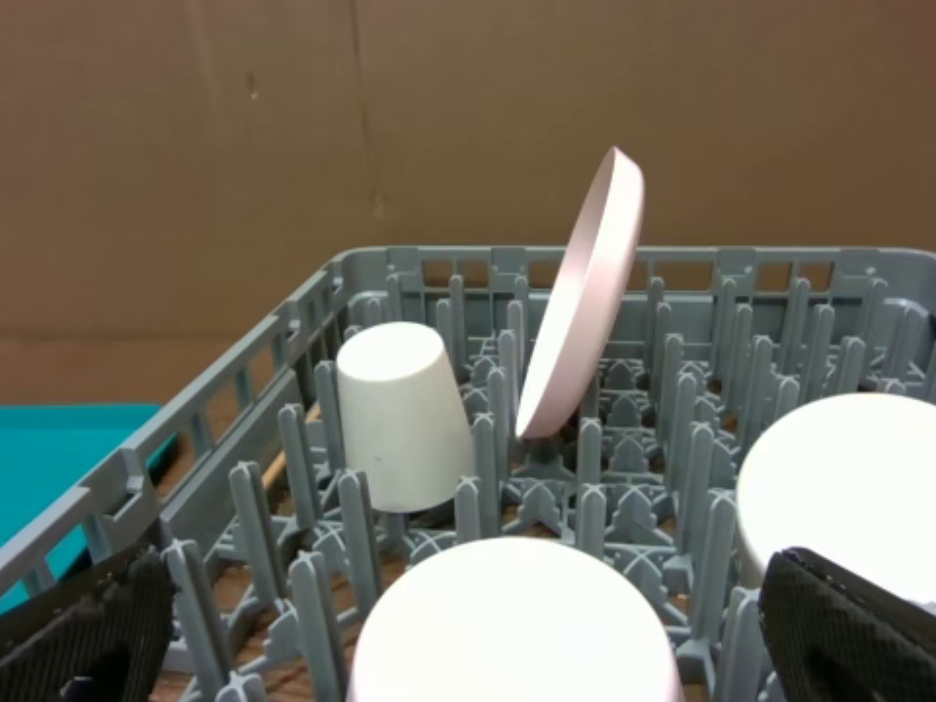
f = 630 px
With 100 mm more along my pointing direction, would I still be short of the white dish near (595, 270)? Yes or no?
Yes
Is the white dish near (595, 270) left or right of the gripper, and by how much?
Right: 60 mm
